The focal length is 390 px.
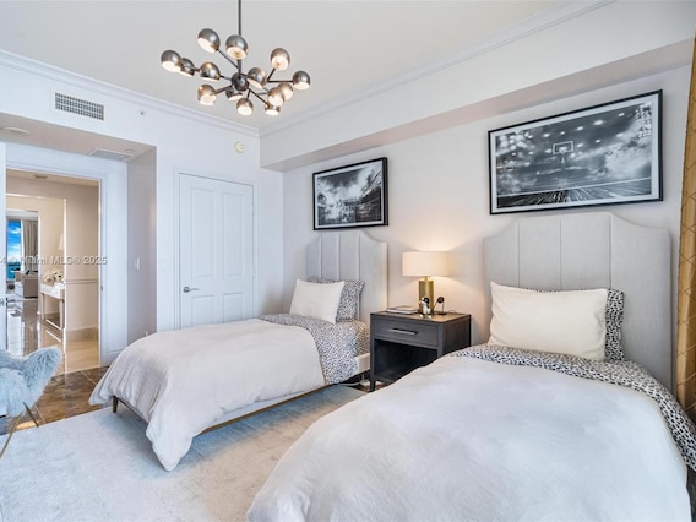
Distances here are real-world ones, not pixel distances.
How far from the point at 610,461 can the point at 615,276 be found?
1686 millimetres

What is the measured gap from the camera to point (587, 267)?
2614 mm

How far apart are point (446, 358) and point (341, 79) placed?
244 cm

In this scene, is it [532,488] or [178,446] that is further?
[178,446]

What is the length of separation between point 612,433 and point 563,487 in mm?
410

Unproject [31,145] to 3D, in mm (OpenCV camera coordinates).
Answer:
(-3106, -1135, 3743)

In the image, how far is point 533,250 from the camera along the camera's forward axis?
112 inches

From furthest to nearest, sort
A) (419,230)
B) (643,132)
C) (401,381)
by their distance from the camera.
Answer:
(419,230) → (643,132) → (401,381)

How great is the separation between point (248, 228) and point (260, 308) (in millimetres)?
996

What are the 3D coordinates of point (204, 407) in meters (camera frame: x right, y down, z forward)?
(-0.88, 0.90, 2.36)

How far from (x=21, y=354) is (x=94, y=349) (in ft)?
2.66

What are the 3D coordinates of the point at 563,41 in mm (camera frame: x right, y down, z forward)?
(1349, -1381, 2452)

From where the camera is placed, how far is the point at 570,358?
7.23ft

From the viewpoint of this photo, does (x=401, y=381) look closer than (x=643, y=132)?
Yes

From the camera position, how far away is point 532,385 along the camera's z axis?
1759mm

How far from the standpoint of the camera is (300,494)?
127cm

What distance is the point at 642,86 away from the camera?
2502 millimetres

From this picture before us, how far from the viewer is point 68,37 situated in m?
2.66

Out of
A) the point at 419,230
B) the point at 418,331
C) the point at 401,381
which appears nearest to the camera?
the point at 401,381

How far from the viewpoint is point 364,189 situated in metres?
4.03

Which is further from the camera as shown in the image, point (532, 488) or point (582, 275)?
point (582, 275)

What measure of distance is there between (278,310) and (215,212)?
4.80 feet

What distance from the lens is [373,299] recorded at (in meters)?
3.90
